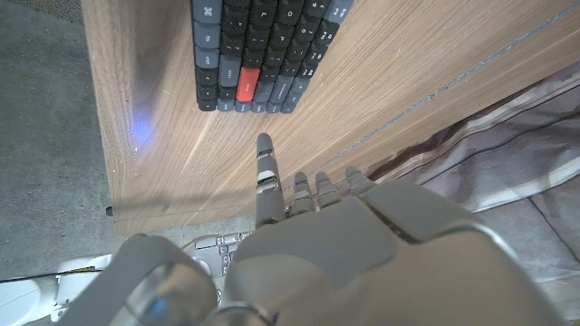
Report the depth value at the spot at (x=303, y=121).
337 mm

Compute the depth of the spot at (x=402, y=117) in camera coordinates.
425 mm

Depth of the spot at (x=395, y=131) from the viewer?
493 mm

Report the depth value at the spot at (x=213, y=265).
452 mm

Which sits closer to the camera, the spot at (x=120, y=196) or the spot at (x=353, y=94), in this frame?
the spot at (x=353, y=94)

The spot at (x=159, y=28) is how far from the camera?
154 mm

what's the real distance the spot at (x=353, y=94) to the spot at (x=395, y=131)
253 mm

